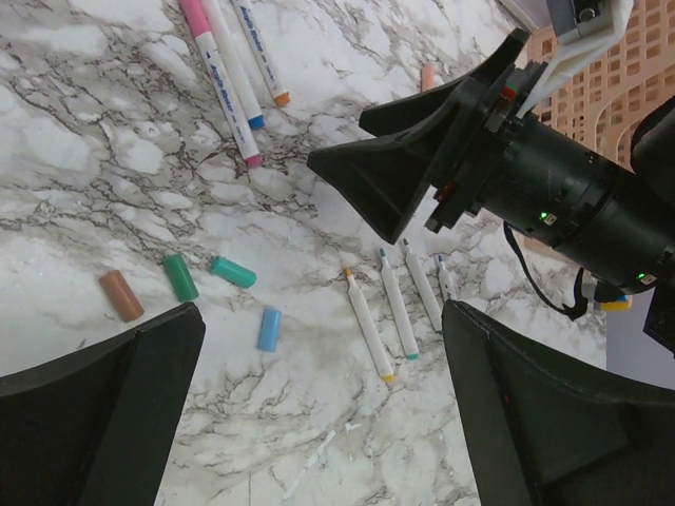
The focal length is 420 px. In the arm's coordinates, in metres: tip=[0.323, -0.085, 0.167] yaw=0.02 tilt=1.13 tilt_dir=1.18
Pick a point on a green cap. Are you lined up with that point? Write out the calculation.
Green cap: at (226, 269)
Where the gripper would land if it went straight down: (176, 306)
Error right in the image ≈ 0.029 m
Error up in the image ≈ 0.024 m
Image right, in the arm's axes = (cos(yaw), sin(yaw)) = (cos(0.02), sin(0.02)) = (1.000, 0.020)
Image up, in the arm's axes = (-sin(yaw), cos(yaw)) = (-0.020, 1.000)
Move = error right × image right + error up × image up = 0.029 × (1.000, 0.020) + 0.024 × (-0.020, 1.000) = (0.029, 0.025) m
New position = tip + move = (0.323, -0.085) + (0.029, 0.025) = (0.352, -0.060) m
Distance to move = √(0.029² + 0.025²) = 0.038 m
Lined up (within 0.02 m)? 0.038 ≥ 0.02, so no
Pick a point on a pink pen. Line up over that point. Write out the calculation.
Pink pen: at (195, 16)
Where the gripper would land if it went straight down: (176, 306)
Error right in the image ≈ 0.001 m
Error up in the image ≈ 0.193 m
Image right, in the arm's axes = (cos(yaw), sin(yaw)) = (cos(0.02), sin(0.02)) = (1.000, 0.020)
Image up, in the arm's axes = (-sin(yaw), cos(yaw)) = (-0.020, 1.000)
Move = error right × image right + error up × image up = 0.001 × (1.000, 0.020) + 0.193 × (-0.020, 1.000) = (-0.003, 0.193) m
New position = tip + move = (0.323, -0.085) + (-0.003, 0.193) = (0.320, 0.108) m
Distance to move = √((-0.003)² + 0.193²) = 0.193 m
Lined up before the move (within 0.02 m)? 0.193 ≥ 0.02, so no
